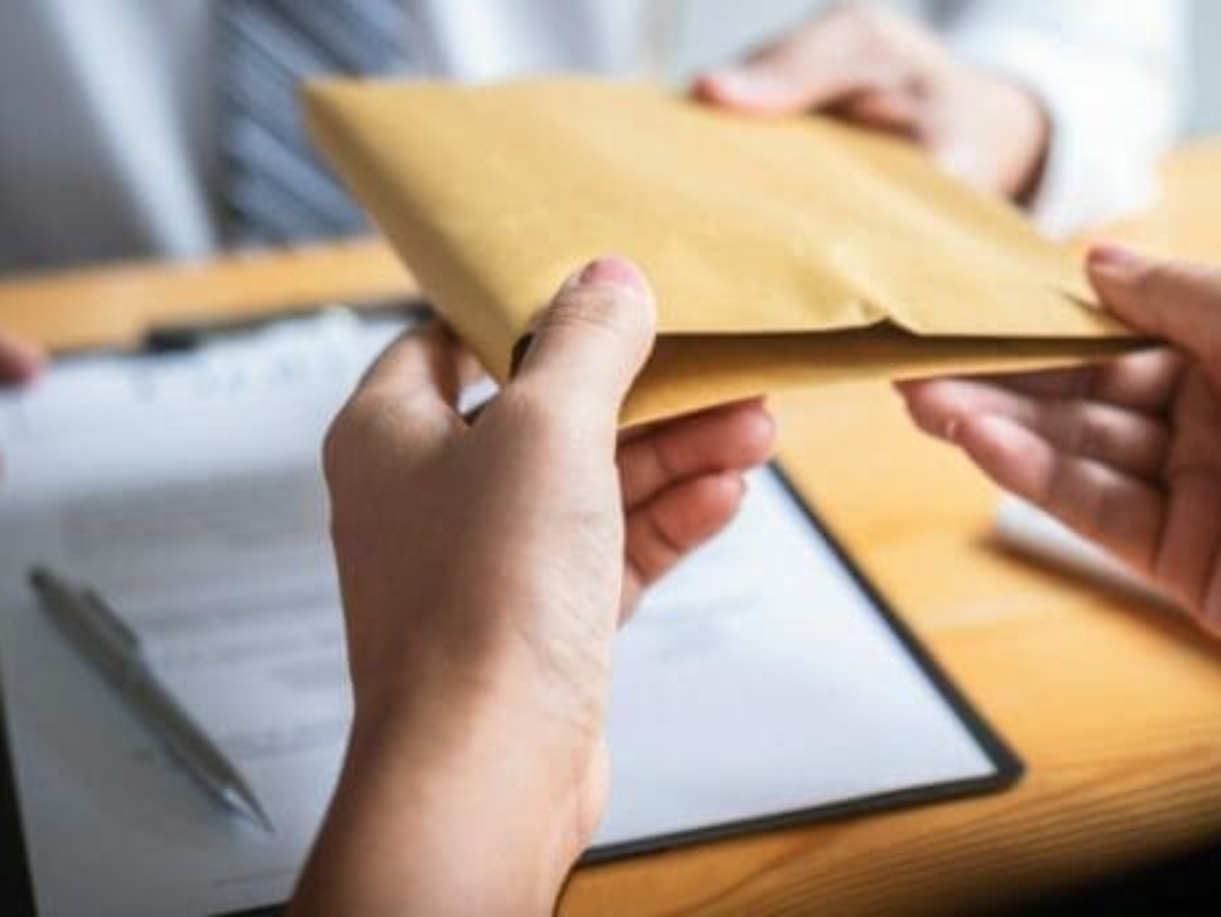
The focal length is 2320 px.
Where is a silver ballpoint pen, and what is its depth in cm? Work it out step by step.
Location: (145, 691)
Edges: (38, 569), (267, 830)
Size in pixels = sqrt((267 - 38)^2 + (830 - 569)^2) = 347 px
Physical size ≈ 11.0 cm
Distance from the camera = focal length * physical size / size in pixels = 2320 * 11.0 / 347 = 73.5 cm
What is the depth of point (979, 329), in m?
0.74
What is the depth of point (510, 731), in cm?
61.6
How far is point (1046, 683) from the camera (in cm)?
75.4
